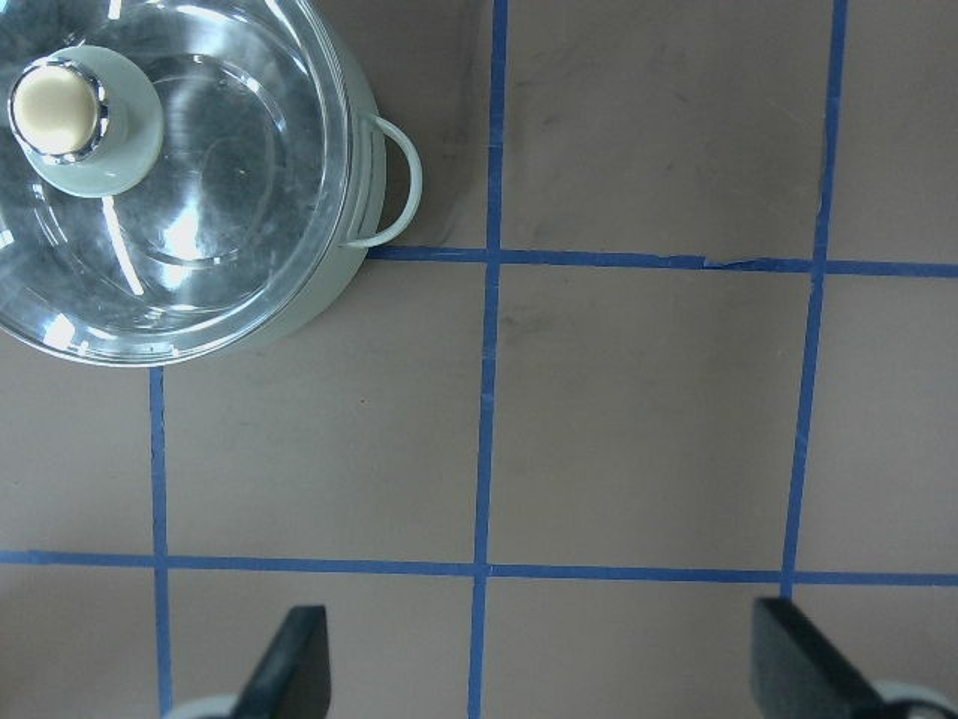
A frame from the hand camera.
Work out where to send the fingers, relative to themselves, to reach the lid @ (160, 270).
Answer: Head 0.202 m left, 0.088 m up and 0.256 m forward.
